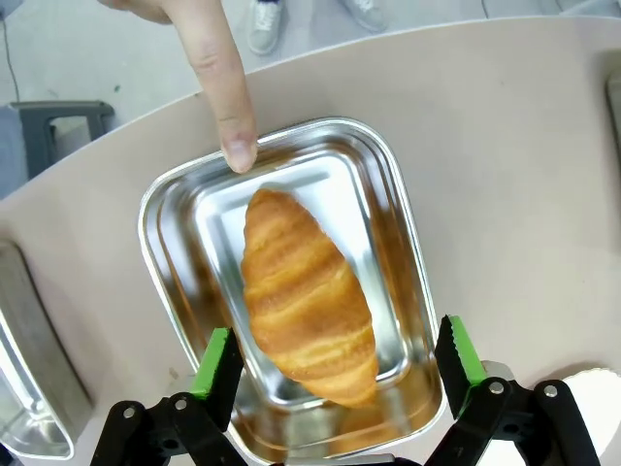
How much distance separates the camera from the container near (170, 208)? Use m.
0.175
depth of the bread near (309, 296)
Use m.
0.177
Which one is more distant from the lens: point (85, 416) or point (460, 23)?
point (85, 416)
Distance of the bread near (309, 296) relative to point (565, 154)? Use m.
0.210
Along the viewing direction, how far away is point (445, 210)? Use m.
0.213
